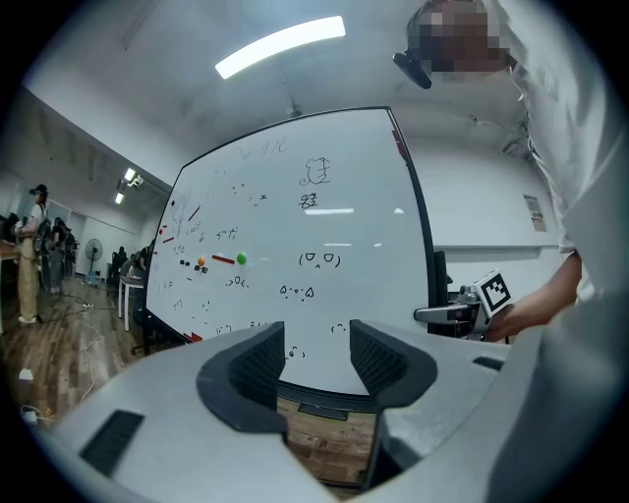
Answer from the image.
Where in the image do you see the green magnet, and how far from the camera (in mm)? (240, 257), 387 mm
